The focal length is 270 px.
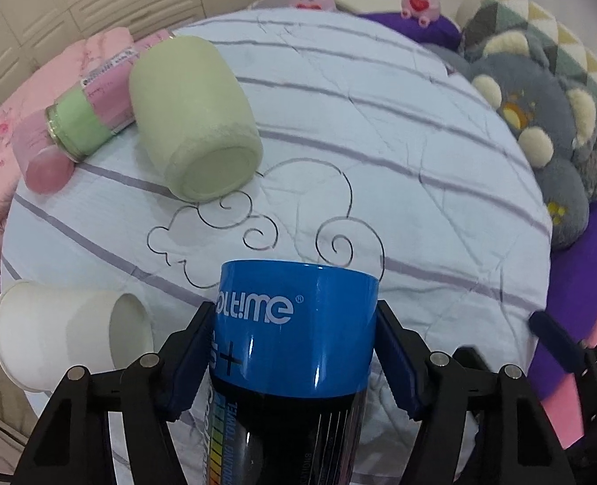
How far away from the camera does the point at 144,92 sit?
0.131 metres

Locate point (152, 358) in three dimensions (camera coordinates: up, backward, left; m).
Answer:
(-0.038, -0.073, 0.046)

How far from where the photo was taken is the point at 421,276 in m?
0.147

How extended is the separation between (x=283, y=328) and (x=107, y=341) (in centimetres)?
8.0

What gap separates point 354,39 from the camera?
0.768 ft

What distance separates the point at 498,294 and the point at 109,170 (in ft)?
1.002

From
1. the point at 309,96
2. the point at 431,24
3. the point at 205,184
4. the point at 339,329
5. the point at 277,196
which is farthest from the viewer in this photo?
the point at 431,24

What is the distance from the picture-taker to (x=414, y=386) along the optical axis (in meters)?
0.067

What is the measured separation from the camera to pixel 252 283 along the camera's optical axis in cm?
8.4

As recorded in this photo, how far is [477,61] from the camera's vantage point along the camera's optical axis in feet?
1.566

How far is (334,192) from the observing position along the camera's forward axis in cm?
16.8

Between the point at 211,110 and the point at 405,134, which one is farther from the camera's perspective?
the point at 405,134

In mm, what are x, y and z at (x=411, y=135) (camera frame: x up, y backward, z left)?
(81, -183, -86)

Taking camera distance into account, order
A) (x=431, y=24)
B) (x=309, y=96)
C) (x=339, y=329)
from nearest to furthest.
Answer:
(x=339, y=329), (x=309, y=96), (x=431, y=24)

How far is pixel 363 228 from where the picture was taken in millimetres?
159

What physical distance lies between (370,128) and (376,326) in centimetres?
14.7

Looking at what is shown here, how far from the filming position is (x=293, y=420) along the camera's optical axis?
0.232ft

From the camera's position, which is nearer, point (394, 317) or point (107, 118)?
point (394, 317)

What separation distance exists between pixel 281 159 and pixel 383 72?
0.471ft

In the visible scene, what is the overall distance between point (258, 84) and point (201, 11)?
1.779 meters

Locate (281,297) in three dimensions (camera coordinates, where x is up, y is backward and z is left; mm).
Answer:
(-16, -80, 5)

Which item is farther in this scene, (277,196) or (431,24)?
(431,24)
